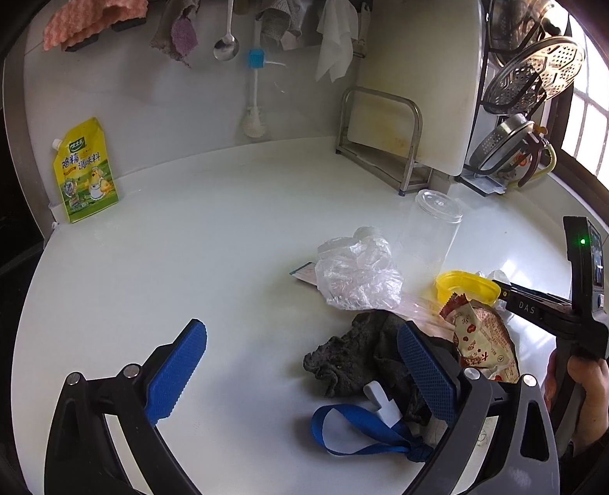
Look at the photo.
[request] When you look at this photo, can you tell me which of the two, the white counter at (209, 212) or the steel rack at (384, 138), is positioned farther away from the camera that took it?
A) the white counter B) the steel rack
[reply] B
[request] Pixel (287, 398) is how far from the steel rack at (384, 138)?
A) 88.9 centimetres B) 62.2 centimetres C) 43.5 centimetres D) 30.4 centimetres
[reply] C
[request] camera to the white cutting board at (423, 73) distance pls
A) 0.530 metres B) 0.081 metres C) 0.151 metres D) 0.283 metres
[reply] D
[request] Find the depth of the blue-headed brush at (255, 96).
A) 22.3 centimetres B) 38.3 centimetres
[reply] B
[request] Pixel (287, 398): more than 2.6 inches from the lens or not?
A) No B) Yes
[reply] B
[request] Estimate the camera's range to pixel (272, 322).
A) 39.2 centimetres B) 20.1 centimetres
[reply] B
